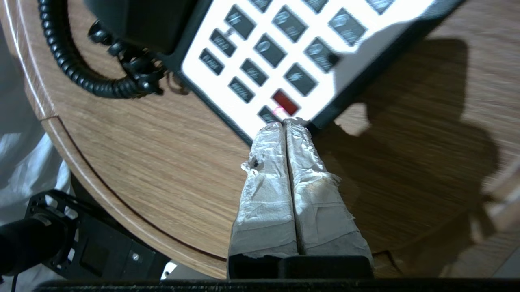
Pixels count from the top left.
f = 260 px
Going from the bottom of the image toward the top, which do you get to later: the red key located at (280, 97) or the keypad? the keypad
Which way, left or right, is the wrong direction to pan the camera to centre the keypad? left
Which side should I shove the keypad from, left or right, so it slides out of the frame across the closer side edge? left
